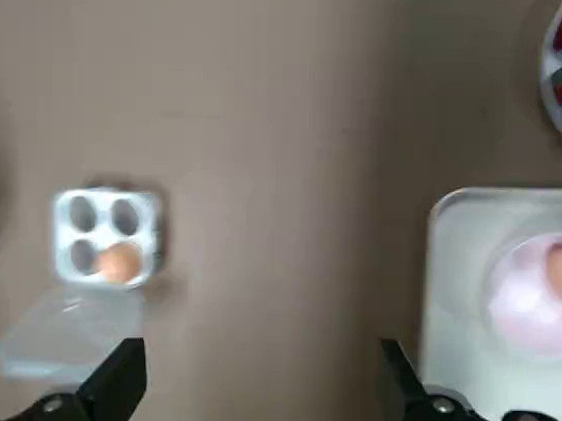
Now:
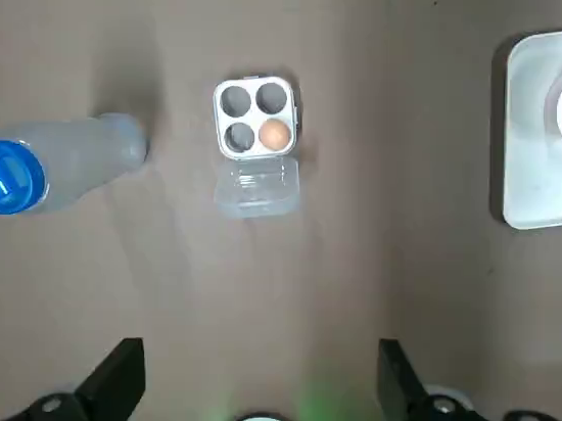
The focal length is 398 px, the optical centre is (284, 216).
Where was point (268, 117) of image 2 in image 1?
[118, 239]
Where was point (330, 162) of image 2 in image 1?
[201, 302]
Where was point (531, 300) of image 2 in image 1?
out of view
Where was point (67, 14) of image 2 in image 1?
out of view
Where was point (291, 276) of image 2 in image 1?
out of view
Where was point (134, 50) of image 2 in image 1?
out of view
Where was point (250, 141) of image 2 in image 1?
[95, 264]
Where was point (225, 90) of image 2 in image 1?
[71, 200]
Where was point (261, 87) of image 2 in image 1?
[114, 202]
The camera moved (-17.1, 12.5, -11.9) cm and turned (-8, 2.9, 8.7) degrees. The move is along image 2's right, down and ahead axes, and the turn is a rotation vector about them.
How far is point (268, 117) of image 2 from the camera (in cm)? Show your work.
Match in image 1: (118, 239)
Lens distortion: small
With the camera's turn undone = (118, 239) rotated by (8, -2.9, -8.7) degrees = (96, 210)
Disparity in x = 96 - 268 = -172 px
Pixels from centre = 96 - 284 = -188 px
Depth = (focal length * move right - pixels from centre * move ahead) / disparity = (398 * (-17.1) - (-188) * (-11.9)) / (-172) = (-6805.8 - 2237.2) / (-172) = -9043 / (-172) = 52.6 cm
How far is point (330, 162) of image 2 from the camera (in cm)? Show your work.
Match in image 1: (201, 302)
Lens distortion: small
With the camera's turn undone = (201, 302) rotated by (8, -2.9, -8.7) degrees = (192, 259)
Disparity in x = 192 - 330 = -138 px
Pixels from centre = 192 - 284 = -92 px
Depth = (focal length * move right - pixels from centre * move ahead) / disparity = (398 * (-17.1) - (-92) * (-11.9)) / (-138) = (-6805.8 - 1094.8) / (-138) = -7900.6 / (-138) = 57.3 cm
